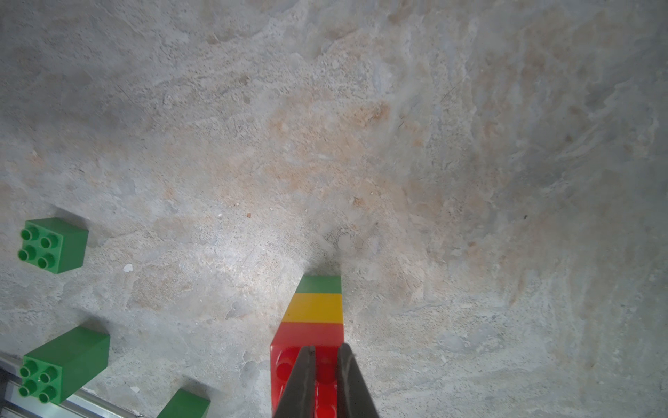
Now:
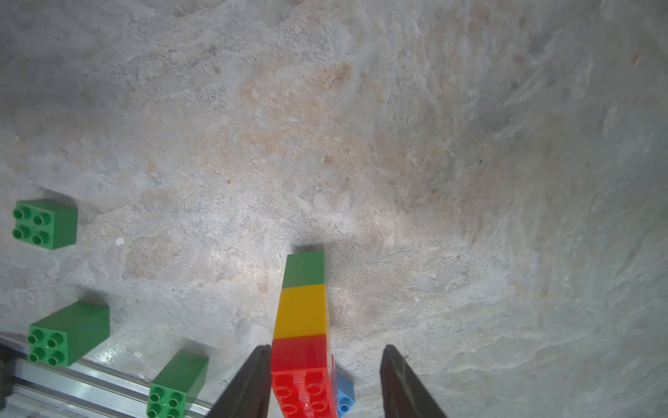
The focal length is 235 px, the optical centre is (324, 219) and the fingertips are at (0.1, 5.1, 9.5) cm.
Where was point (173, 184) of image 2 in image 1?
[189, 213]
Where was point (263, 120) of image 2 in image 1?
[291, 155]
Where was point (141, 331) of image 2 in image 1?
[140, 364]
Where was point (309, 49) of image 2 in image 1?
[346, 85]
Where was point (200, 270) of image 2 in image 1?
[210, 305]
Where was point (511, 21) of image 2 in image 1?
[569, 70]
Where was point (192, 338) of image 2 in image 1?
[194, 377]
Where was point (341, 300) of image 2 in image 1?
[360, 352]
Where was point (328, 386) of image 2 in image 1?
out of view
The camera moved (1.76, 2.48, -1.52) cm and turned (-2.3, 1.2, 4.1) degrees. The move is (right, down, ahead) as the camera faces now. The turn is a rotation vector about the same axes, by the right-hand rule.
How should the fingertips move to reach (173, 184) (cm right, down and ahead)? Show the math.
In image 1: (189, 213)
Lens distortion: small
Corrected for the turn = (189, 213) rotated by (2.3, -1.2, -4.1) degrees = (182, 213)
Disparity in y = 213 - 184 = 29 px
Pixels from centre = 213 - 219 = -6 px
Depth = (focal length * move down - pixels from centre * move ahead) / disparity = (235 * 2.48 - (-6) * (-1.52)) / 29 = (582.8 - 9.12) / 29 = 573.68 / 29 = 19.8 cm
Right of the camera ~ -12.8 cm
Down from the camera ~ -2.8 cm
Offset = (right, down, depth) - fingertips = (-12.8, -2.8, 19.8) - (0.1, 5.1, 9.5) = (-12.9, -7.9, 10.3) cm
Between the fingers? no
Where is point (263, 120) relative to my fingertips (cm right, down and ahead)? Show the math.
In image 1: (291, 155)
Lens distortion: small, but non-square pixels can throw off triangulation
Estimated depth ~ 19.6 cm
Right of the camera ~ -5.1 cm
Down from the camera ~ -7.7 cm
Offset = (right, down, depth) - fingertips = (-5.1, -7.7, 19.6) - (0.1, 5.1, 9.5) = (-5.2, -12.8, 10.1) cm
Between the fingers? no
